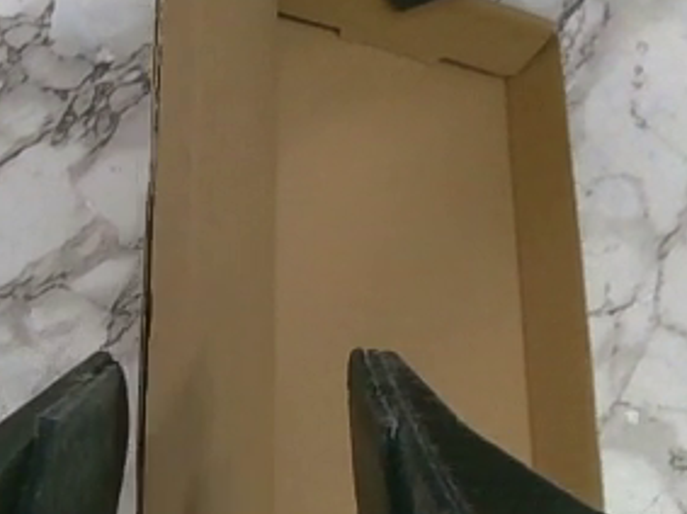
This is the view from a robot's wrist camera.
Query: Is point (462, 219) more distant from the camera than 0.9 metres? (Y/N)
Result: N
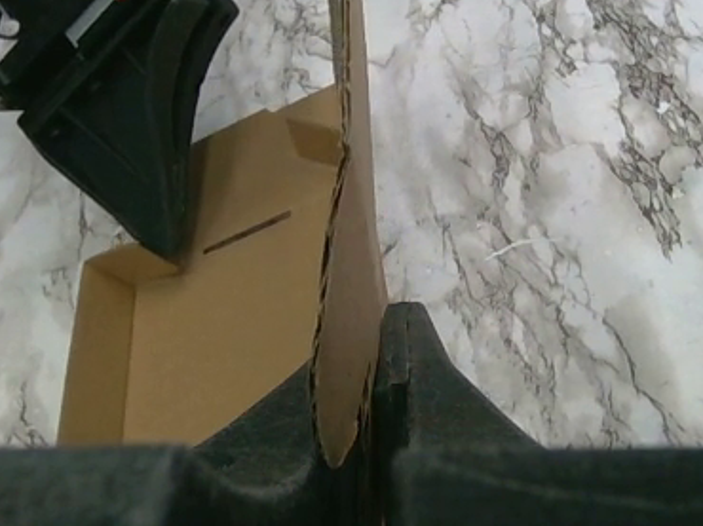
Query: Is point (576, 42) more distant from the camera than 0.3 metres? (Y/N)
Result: Y
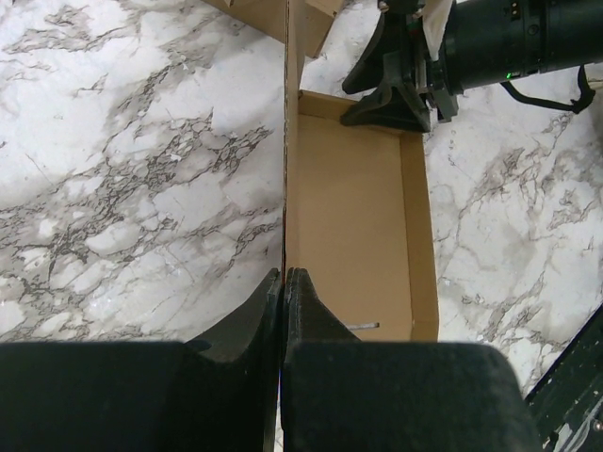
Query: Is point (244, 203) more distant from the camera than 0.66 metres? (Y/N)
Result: N
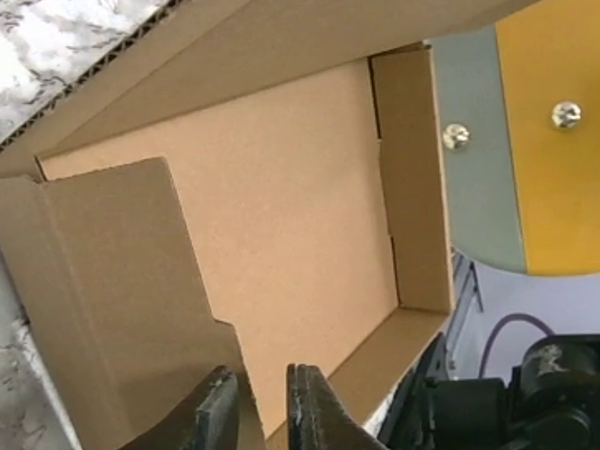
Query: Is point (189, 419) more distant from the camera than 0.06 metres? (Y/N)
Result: Y
